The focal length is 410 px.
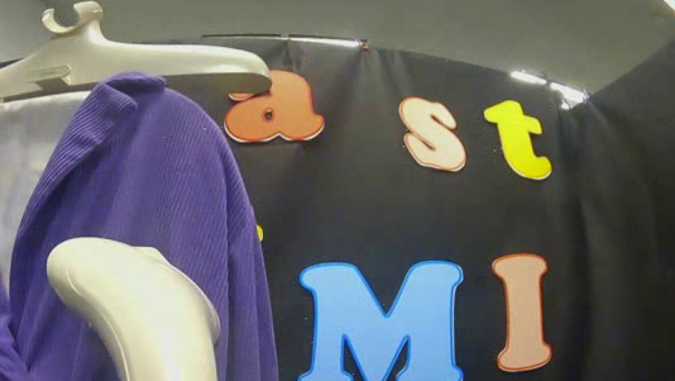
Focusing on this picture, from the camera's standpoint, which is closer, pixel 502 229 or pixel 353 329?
pixel 353 329

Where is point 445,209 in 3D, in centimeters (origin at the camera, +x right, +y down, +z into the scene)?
(25.8, 3.7, 96.9)

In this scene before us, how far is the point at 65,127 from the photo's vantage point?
27.6 cm

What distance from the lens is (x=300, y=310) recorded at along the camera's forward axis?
803mm

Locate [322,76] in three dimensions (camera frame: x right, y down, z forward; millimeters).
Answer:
(-15, -349, 1090)

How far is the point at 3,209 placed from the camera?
244mm

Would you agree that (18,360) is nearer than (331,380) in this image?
Yes

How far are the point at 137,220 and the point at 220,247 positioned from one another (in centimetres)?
6.1

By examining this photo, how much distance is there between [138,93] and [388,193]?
72.1 cm

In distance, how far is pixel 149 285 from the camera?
0.129m

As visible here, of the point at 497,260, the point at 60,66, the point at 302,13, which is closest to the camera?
the point at 60,66

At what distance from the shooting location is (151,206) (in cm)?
25.9

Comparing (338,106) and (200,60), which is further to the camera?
(338,106)

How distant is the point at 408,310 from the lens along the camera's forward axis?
844mm

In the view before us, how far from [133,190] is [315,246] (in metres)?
0.634

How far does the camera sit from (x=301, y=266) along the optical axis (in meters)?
0.845

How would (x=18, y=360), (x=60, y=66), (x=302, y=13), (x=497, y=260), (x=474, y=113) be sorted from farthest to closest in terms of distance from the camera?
1. (x=302, y=13)
2. (x=474, y=113)
3. (x=497, y=260)
4. (x=60, y=66)
5. (x=18, y=360)

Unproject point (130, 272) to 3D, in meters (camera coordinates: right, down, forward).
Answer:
(-0.073, 0.032, 0.131)

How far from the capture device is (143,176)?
10.46 inches

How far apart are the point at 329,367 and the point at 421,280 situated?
291 mm

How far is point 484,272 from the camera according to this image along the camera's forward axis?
91.7 cm

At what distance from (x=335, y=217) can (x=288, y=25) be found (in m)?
2.483

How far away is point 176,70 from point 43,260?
8.63 inches
